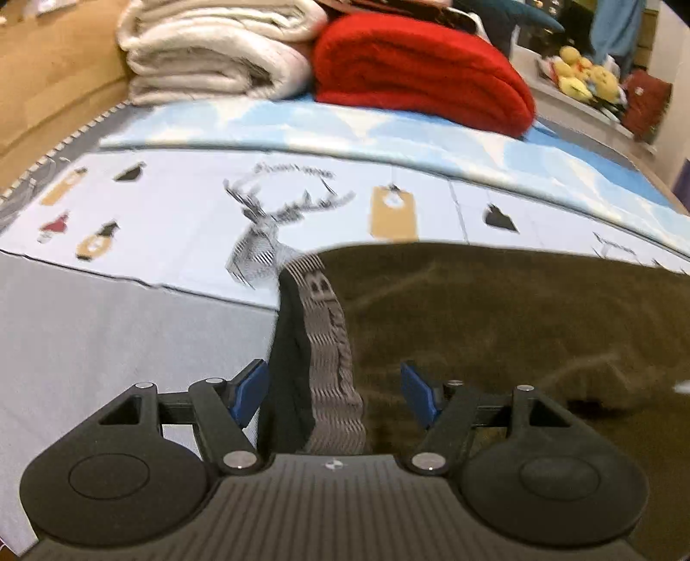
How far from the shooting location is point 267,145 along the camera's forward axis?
537mm

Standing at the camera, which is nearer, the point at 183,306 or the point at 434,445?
the point at 434,445

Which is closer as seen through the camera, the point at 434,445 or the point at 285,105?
the point at 434,445

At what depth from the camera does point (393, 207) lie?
43.8cm

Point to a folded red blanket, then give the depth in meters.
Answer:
[423, 82], 0.638 meters

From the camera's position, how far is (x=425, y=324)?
28.3cm

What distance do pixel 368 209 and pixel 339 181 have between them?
3.17 inches

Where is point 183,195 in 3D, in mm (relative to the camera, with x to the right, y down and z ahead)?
(-229, -141, 429)

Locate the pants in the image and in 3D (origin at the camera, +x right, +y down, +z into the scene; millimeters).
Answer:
(518, 328), at (185, 40, 289)

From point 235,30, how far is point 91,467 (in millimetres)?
872

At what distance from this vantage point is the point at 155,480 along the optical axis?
4.8 cm

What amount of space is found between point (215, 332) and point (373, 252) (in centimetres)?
17.3

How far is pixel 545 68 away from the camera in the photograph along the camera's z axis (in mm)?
1260

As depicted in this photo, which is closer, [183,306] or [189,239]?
[183,306]

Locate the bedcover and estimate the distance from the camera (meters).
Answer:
(173,216), 0.394 meters

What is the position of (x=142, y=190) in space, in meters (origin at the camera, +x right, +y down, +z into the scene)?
(-0.314, -0.161, 0.436)

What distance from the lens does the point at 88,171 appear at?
48.5 cm

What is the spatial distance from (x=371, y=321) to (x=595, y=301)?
322mm

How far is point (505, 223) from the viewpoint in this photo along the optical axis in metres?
0.446

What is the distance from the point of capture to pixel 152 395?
83 millimetres
